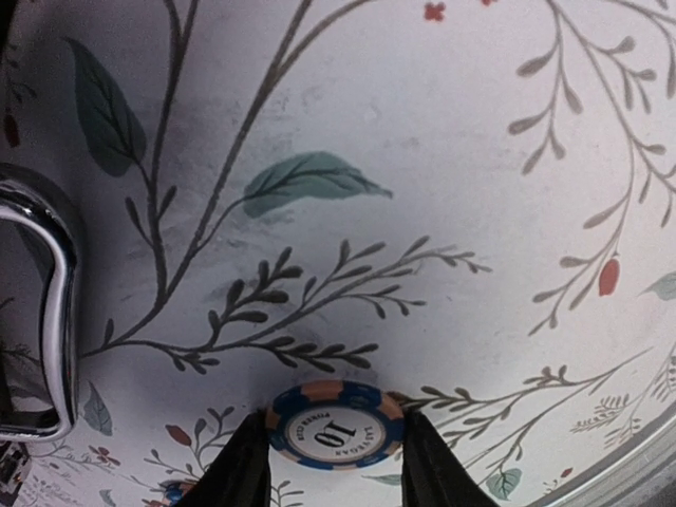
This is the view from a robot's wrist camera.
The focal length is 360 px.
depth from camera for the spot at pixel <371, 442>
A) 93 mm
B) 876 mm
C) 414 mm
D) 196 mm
A) 93 mm
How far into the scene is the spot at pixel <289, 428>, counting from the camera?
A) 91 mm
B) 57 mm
A) 91 mm
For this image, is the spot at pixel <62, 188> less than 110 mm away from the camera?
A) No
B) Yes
B) Yes
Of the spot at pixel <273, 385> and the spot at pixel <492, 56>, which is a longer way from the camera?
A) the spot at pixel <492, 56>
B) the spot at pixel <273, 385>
B) the spot at pixel <273, 385>
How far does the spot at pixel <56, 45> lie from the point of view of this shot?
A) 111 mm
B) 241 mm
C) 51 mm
C) 51 mm
